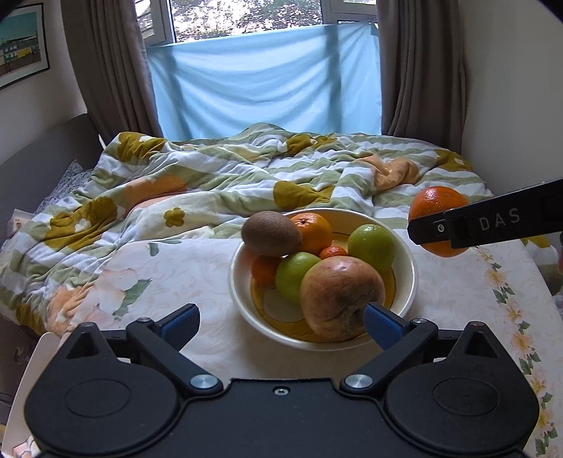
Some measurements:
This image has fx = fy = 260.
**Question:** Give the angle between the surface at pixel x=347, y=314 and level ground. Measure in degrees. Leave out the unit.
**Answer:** 65

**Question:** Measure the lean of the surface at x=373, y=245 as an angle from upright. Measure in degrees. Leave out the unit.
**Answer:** 54

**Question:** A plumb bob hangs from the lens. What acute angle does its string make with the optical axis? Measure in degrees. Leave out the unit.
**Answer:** 53

